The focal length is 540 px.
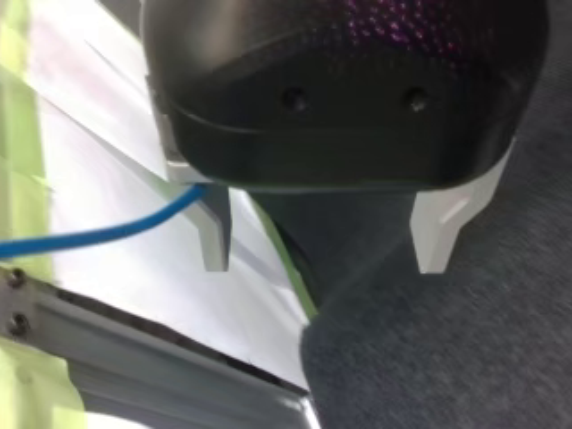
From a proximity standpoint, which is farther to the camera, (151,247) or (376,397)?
(376,397)

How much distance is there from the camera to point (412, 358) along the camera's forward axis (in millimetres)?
481

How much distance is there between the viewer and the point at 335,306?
23.03 inches

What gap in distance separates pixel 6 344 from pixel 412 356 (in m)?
0.343

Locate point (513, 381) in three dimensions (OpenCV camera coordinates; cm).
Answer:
(17.9, 13.1, 42.6)

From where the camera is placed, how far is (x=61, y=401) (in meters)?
0.244

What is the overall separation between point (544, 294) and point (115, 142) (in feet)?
1.320

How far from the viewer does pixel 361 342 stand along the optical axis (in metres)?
0.521

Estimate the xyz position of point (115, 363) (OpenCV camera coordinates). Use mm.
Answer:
(-99, 86, 312)

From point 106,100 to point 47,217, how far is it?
10.81 inches

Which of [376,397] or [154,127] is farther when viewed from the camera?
[154,127]

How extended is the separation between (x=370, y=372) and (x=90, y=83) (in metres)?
0.408

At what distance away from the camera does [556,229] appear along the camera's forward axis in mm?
462

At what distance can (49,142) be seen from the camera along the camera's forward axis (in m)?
0.405

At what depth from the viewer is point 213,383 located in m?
0.388

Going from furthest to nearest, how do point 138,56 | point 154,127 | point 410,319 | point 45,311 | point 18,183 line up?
point 138,56
point 154,127
point 410,319
point 18,183
point 45,311

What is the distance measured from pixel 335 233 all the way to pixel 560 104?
34.8cm

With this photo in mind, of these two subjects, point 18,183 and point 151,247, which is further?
point 151,247

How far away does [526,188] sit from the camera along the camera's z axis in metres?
0.502

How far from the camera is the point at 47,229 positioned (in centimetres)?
33.2

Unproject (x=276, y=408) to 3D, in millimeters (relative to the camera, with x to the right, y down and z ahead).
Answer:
(-8, 160, 442)

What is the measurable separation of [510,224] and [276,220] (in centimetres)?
40.8

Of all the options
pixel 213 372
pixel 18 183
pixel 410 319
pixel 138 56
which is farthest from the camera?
pixel 138 56
